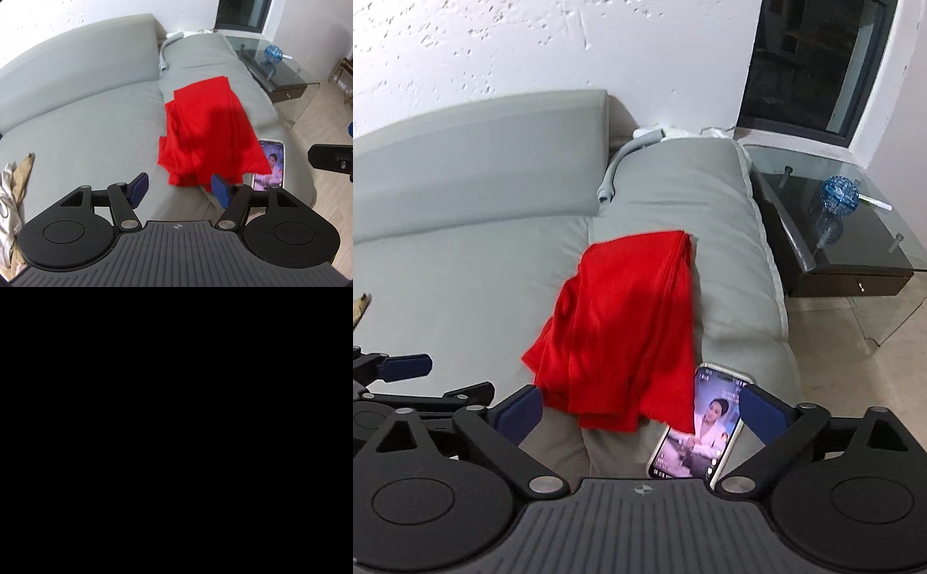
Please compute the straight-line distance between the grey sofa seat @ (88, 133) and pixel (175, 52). 43.2 cm
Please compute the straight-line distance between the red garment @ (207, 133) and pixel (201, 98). 10.8 cm
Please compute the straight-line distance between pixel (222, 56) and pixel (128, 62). 34.6 cm
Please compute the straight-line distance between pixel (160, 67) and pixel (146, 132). 27.4 cm
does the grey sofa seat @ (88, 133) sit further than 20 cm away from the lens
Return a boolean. true
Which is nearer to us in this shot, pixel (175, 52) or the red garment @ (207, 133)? the red garment @ (207, 133)
